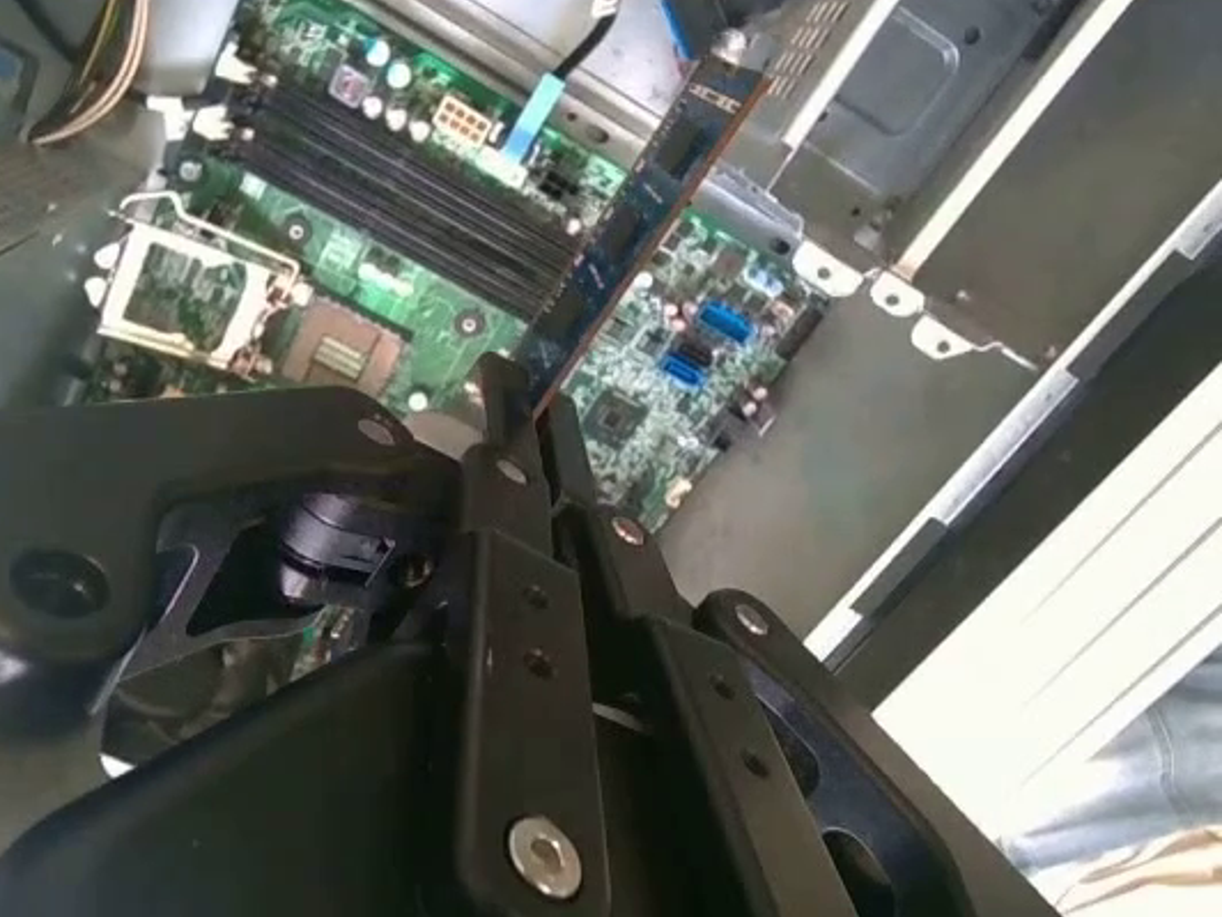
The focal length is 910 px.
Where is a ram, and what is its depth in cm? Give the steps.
Location: (648, 214)
Opposite edges: (531, 385), (737, 64)
Apparent span = sqrt((737 - 531)^2 + (385 - 64)^2) = 381 px
Actual span ≈ 5.8 cm
Depth = focal length * actual span / apparent span = 910 * 5.8 / 381 = 13.9 cm
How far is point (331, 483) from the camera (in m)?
0.10
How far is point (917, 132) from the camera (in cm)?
34.2
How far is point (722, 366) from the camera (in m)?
0.37
